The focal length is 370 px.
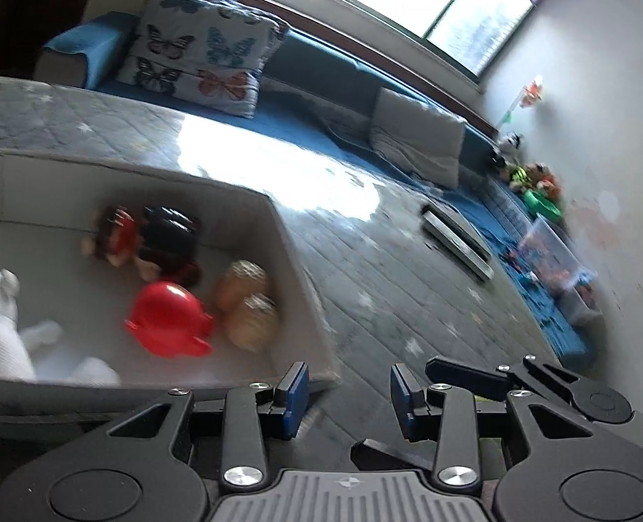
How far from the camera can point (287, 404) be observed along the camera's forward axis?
105mm

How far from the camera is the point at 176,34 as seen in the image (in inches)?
47.71

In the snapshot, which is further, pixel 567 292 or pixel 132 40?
pixel 567 292

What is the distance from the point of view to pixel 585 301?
1560mm

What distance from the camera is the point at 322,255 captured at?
0.42 metres

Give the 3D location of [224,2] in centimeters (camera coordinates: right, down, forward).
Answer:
(-45.3, -115.1, 129.6)

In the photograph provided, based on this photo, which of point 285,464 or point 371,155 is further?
point 371,155

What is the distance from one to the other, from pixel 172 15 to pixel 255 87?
1.669 ft

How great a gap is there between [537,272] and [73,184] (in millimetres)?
2002

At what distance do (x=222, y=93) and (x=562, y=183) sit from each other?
79.69 inches

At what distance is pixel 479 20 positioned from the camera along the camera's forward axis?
7.706 ft

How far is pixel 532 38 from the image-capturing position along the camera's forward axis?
222.8 centimetres

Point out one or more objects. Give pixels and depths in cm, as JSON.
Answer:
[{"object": "table", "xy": [388, 292], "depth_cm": 42.7}, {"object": "butterfly cushion", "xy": [200, 54], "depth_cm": 127.7}, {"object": "red toy", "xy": [168, 318], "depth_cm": 21.3}, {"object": "grey open box", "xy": [298, 276], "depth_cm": 26.2}, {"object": "black-and-red toy car", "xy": [166, 237], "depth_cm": 25.5}]

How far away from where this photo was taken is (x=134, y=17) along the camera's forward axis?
1.24 metres

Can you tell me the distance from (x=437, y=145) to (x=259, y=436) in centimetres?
211.0

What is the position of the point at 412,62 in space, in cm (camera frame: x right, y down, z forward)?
(64.7, -150.1, 241.0)

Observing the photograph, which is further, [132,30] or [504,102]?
[504,102]

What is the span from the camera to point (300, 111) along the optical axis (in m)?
1.76
